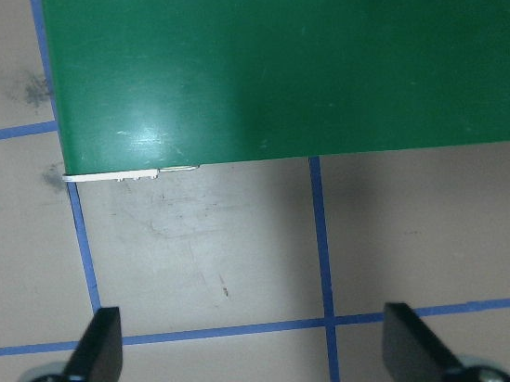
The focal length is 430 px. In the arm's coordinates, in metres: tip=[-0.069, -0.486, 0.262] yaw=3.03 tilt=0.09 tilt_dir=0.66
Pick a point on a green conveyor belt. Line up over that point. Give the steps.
Green conveyor belt: pixel (287, 57)
Spot straight below the gripper: (245, 173)
Gap right in the image ~ 0.032 m
Gap up in the image ~ 0.106 m
Image right, in the arm's axes = (cos(yaw), sin(yaw)) = (cos(3.03), sin(3.03)) = (-0.994, 0.111)
Image up, in the arm's axes = (-sin(yaw), cos(yaw)) = (-0.111, -0.994)
Move = gap right * image right + gap up * image up = 0.032 * (-0.994, 0.111) + 0.106 * (-0.111, -0.994) = (-0.044, -0.102) m
Target = tip + move = (-0.069, -0.486) + (-0.044, -0.102) = (-0.113, -0.588) m
Distance to move = sqrt((-0.044)**2 + (-0.102)**2) = 0.111 m
Lined up to begin with (within 0.02 m)? 0.111 >= 0.02, so no
